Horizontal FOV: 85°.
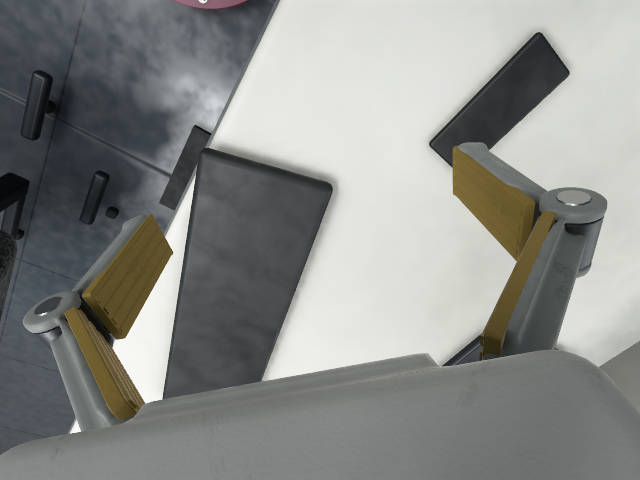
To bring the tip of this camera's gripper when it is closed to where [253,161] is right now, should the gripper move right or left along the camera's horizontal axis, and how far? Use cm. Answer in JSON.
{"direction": "left", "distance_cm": 5.9}

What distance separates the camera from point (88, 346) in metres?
0.099

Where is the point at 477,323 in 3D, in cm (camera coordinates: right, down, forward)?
(23.0, 12.2, 51.0)

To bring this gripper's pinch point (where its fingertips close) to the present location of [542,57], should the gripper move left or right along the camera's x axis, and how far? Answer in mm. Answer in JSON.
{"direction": "right", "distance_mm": 209}

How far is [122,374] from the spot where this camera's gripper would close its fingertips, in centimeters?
10.3

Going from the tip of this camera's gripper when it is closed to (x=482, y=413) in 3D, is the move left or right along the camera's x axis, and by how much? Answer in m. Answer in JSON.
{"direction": "right", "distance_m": 0.029}

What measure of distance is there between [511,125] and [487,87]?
48mm

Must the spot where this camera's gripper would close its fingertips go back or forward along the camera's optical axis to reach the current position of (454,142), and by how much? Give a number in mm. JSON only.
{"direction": "forward", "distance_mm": 182}

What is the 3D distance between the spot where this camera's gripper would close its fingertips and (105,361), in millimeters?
105

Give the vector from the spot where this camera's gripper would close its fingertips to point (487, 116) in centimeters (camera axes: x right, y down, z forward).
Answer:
(17.1, -10.2, 17.0)

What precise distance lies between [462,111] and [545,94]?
0.078 m

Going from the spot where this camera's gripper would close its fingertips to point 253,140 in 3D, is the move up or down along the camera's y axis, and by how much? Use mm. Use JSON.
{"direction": "up", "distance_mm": 81}

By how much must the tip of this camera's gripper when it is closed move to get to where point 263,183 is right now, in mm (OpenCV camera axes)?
(-49, -39, 184)

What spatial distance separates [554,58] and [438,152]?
0.409 ft

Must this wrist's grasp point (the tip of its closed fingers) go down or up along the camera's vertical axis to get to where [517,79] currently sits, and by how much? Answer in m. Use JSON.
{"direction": "up", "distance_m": 0.130}

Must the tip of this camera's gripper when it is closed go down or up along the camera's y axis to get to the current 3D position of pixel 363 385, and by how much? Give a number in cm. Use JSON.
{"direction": "down", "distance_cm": 4.0}

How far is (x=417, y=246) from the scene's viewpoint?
43.0cm

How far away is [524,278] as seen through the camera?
0.280 feet

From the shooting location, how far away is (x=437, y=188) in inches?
15.31

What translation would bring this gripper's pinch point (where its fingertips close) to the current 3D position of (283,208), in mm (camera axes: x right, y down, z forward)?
(-31, -15, 201)
